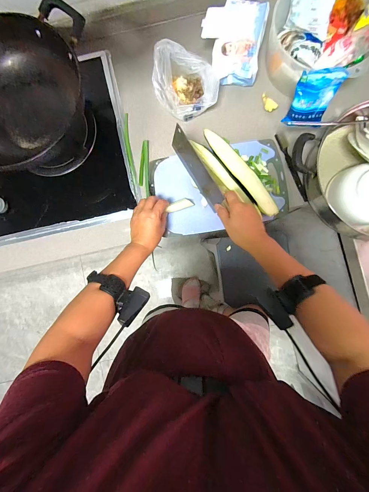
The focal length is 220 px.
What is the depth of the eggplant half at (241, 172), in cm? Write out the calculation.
Edges: (207, 129), (275, 214)
Actual span ≈ 27.5 cm
Span in pixels = √((275 - 207)² + (214 - 129)²) = 109 px
Distance from the camera = focal length × actual span / span in pixels = 220 × 27.5 / 109 = 55.5 cm
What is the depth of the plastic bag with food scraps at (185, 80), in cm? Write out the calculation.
Edges: (181, 45), (181, 121)
Actual span ≈ 18.9 cm
Span in pixels = 121 - 45 = 76 px
Distance from the camera = focal length × actual span / span in pixels = 220 × 18.9 / 76 = 54.7 cm
